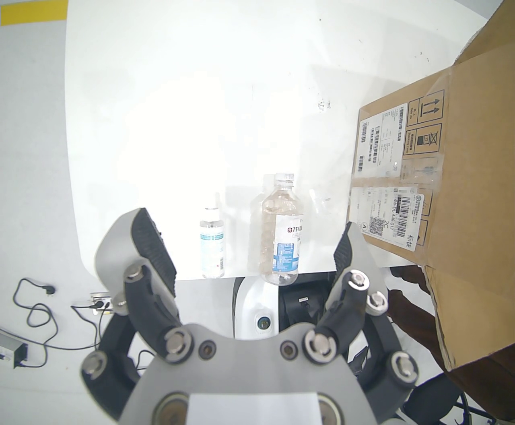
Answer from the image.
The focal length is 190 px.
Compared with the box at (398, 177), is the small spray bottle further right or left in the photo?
left

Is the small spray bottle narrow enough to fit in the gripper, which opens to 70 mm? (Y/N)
Y

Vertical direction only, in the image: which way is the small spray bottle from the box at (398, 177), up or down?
down

